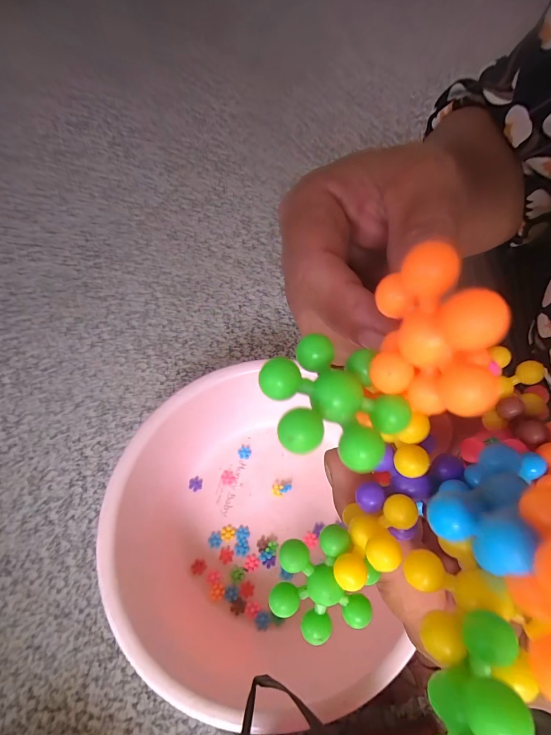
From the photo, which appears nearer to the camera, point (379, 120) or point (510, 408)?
point (510, 408)

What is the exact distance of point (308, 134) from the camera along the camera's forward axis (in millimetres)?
1186

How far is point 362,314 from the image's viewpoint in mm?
95

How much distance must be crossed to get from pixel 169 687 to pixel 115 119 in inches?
63.45

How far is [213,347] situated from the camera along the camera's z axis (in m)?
0.786

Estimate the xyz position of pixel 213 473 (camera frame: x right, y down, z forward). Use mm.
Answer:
(-123, 223, 638)

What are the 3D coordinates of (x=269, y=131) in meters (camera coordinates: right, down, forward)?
(-0.013, -0.789, 1.214)

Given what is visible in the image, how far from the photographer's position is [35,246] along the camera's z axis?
0.968 m

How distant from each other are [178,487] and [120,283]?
22.36 inches

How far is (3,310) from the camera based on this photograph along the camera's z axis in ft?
2.852

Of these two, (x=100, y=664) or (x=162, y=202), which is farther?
(x=162, y=202)

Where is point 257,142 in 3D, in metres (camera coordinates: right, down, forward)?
(-0.052, -0.738, 1.190)

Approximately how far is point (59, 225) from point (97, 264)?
0.660 ft

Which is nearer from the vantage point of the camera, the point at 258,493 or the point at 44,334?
the point at 258,493

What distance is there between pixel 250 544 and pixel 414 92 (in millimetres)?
1525

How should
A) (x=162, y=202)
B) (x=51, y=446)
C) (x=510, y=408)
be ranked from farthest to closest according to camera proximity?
(x=162, y=202), (x=51, y=446), (x=510, y=408)

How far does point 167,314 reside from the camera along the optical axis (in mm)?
839

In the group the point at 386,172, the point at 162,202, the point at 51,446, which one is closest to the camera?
the point at 386,172

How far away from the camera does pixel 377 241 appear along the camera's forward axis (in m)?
0.131

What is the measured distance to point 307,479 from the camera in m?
0.631

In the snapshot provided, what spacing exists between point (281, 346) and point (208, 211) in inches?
20.04

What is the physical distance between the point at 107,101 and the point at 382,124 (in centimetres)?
99.4

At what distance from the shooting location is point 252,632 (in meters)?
0.488
